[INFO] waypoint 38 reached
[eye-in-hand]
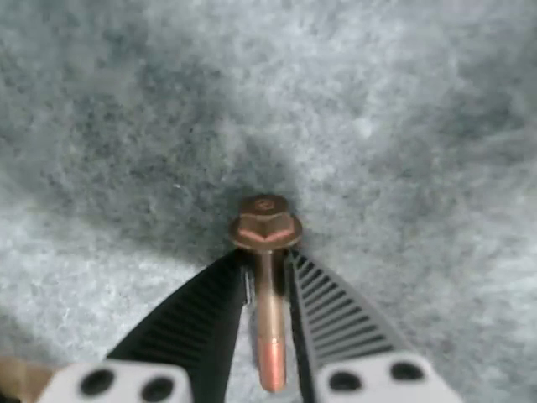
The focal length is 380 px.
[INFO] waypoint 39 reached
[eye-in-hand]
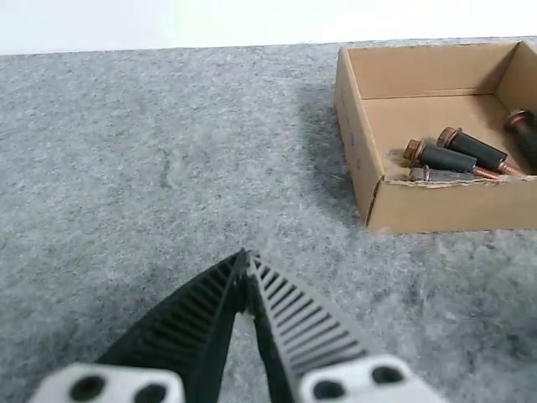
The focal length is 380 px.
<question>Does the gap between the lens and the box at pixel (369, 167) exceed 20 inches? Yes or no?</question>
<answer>no</answer>
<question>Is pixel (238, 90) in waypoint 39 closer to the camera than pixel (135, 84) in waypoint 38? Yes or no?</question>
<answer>no</answer>
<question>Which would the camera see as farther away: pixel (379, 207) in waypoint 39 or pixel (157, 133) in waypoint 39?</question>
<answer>pixel (157, 133) in waypoint 39</answer>
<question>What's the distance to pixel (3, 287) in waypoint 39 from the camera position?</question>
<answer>8.8 inches</answer>
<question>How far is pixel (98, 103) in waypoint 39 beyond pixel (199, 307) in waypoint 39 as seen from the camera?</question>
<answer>10.1 inches</answer>
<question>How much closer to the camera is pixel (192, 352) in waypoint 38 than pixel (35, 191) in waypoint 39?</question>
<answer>7.6 inches</answer>
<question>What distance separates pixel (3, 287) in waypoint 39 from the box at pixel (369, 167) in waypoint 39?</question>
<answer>8.9 inches</answer>
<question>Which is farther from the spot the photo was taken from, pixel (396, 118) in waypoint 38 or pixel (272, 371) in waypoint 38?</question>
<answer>pixel (272, 371) in waypoint 38</answer>
